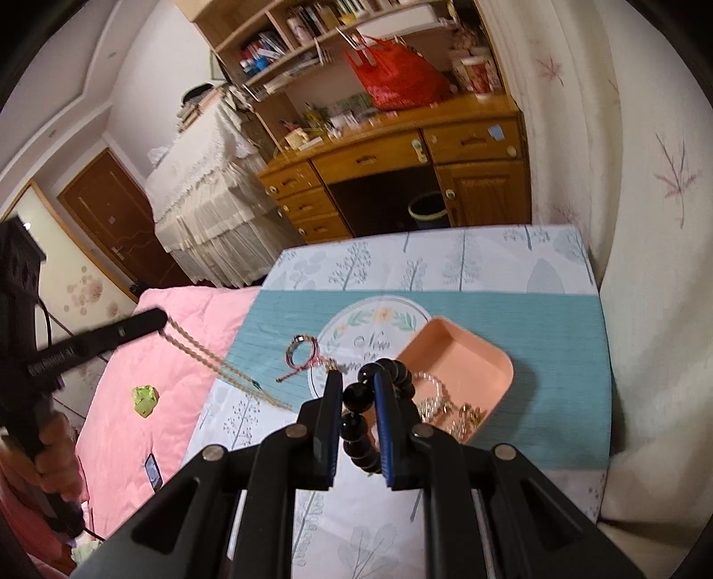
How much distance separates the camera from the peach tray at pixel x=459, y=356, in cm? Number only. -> 32.4
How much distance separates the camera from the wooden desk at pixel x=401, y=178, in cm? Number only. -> 135.2
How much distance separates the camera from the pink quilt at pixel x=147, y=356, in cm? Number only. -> 103.8
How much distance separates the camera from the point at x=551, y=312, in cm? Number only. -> 29.7
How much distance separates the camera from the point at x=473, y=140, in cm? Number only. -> 71.6
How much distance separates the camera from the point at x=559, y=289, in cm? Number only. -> 30.8
